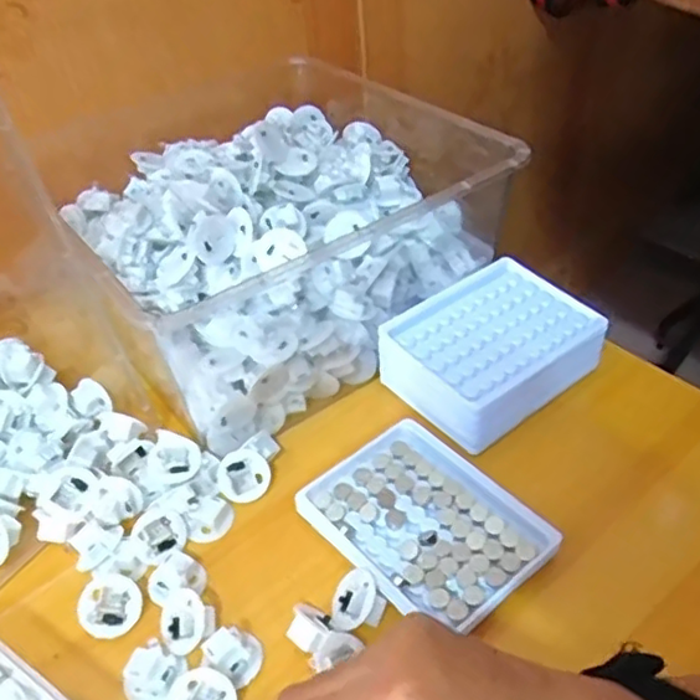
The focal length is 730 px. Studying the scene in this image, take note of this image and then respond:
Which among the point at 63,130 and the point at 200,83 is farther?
the point at 200,83

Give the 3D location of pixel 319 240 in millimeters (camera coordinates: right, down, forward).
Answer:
(-21, -77, 511)

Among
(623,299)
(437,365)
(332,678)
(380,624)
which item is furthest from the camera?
(623,299)

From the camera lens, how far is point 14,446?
18.91 inches

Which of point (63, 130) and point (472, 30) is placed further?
point (472, 30)

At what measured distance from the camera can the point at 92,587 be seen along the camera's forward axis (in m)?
0.407

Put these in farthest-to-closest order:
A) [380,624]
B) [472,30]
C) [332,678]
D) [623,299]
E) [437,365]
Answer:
[623,299], [472,30], [437,365], [380,624], [332,678]

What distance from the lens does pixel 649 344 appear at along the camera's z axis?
4.158 ft

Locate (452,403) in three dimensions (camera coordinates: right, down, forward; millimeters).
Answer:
(66, 35, 470)

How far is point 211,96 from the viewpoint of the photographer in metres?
0.676

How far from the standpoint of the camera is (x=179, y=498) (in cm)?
44.9

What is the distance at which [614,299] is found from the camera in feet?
4.819

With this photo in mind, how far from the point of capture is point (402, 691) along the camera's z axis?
20.5 cm

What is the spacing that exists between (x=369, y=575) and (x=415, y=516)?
1.91 inches

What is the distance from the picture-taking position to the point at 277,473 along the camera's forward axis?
0.494 meters

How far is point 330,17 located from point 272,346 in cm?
39.9

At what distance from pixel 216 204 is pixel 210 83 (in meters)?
0.220

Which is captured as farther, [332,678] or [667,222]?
[667,222]

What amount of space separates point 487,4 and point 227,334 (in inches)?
22.48

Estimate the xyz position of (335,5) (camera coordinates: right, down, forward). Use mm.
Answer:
(-14, -334, 710)

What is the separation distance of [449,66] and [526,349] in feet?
1.544

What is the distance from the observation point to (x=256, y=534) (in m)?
0.479
